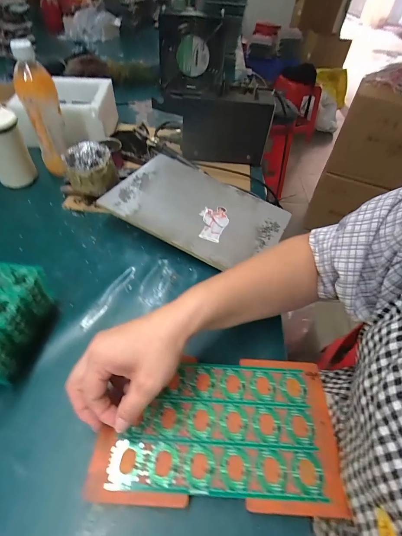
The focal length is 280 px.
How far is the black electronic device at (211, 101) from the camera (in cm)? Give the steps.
Endpoints: (212, 15), (212, 162)
Actual size ≈ 30.3 cm
Apparent size = 162 − 15 = 147 px
Distance from the camera = focal length × actual size ÷ apparent size = 280 × 30.3 ÷ 147 = 57.7 cm
